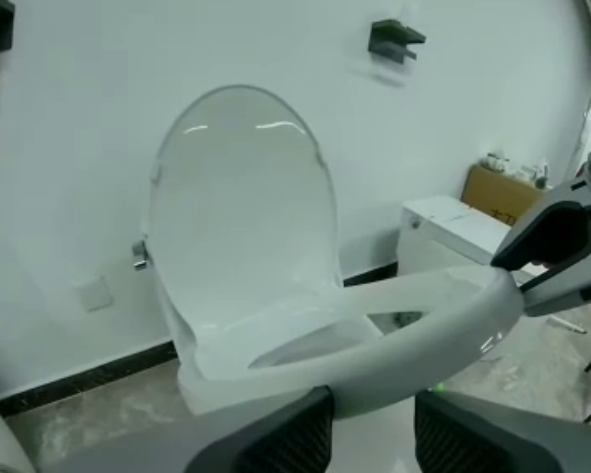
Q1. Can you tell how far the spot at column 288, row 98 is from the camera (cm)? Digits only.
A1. 70.4

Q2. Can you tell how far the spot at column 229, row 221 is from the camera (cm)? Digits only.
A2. 44.8

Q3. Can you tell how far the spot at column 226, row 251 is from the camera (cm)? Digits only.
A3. 45.4

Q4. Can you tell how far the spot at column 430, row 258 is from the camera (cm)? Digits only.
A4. 81.6

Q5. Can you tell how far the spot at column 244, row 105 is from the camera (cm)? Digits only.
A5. 41.3

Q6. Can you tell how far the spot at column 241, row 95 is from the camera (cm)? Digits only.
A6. 40.6

